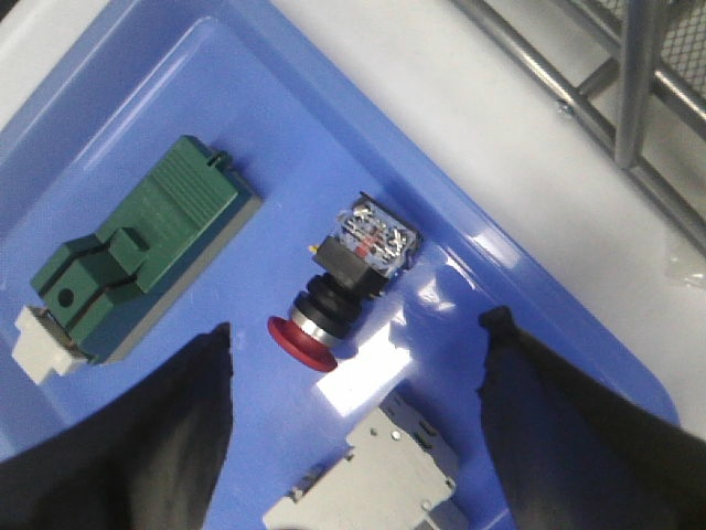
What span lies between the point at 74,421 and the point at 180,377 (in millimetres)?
243

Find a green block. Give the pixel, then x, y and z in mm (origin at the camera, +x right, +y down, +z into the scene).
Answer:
(138, 258), at (-101, 9, 256)

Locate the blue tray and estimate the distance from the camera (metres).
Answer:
(531, 275), 0.220 metres

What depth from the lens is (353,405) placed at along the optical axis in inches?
10.27

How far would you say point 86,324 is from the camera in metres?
0.247

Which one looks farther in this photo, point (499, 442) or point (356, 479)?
point (356, 479)

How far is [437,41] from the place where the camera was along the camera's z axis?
26.4 cm

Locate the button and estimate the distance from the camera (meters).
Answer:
[344,282], 0.237 meters

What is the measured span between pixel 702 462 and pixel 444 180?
0.565 feet

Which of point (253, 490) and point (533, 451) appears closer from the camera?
point (533, 451)

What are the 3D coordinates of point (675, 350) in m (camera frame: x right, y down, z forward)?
(0.137, 0.047, 0.232)

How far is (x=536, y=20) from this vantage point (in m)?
0.250

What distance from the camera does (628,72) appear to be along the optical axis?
0.560 feet

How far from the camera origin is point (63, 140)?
11.52 inches

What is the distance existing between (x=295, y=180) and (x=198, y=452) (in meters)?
0.191

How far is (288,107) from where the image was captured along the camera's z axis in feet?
0.916

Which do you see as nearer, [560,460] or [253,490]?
[560,460]

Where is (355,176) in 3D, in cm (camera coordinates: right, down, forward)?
(0.1, -3.2, 26.9)

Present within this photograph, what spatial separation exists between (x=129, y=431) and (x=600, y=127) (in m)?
0.219

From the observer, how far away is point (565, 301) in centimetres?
21.5
